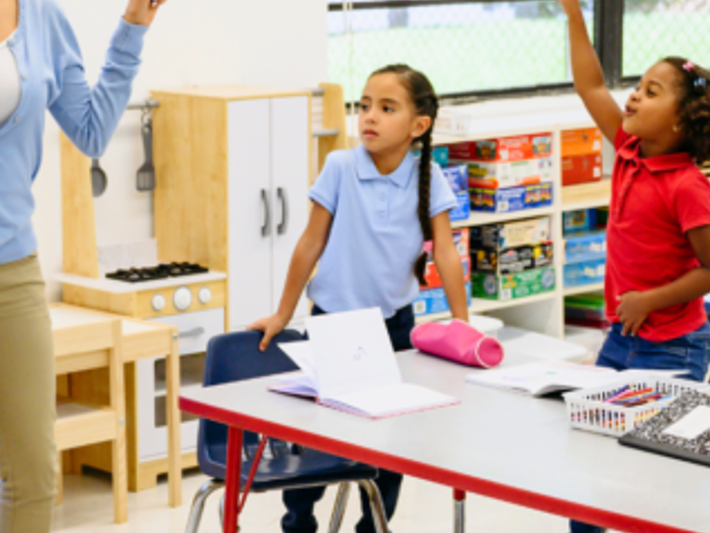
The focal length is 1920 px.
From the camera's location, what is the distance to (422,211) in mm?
4608

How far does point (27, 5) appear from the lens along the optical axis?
12.5ft

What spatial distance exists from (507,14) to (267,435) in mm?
3491

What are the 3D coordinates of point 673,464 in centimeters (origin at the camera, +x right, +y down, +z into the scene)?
(57, 36, 343)

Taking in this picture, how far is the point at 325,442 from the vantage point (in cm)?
372

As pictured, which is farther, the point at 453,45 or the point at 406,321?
the point at 453,45

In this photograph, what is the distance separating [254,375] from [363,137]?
619mm

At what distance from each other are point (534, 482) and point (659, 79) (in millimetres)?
1213

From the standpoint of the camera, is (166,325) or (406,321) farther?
(166,325)

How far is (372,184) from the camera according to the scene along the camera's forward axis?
457 cm

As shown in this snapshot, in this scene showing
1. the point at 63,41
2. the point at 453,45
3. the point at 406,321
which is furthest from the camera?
the point at 453,45

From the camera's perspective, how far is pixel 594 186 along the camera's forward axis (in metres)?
6.93

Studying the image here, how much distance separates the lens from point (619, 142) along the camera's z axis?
4390mm

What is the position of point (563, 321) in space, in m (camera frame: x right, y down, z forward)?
(0.77, 0.20, 7.08)

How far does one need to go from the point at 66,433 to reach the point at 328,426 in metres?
1.74

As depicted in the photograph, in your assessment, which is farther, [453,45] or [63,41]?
[453,45]

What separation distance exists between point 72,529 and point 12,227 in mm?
1775

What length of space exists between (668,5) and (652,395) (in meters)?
4.17

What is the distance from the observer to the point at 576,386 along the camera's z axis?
395 cm

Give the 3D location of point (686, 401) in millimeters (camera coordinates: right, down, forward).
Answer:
(649, 265, 3725)

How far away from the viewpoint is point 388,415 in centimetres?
383

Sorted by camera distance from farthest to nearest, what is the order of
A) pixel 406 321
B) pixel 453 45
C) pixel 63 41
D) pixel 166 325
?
pixel 453 45 → pixel 166 325 → pixel 406 321 → pixel 63 41

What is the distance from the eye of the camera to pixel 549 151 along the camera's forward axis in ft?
22.1
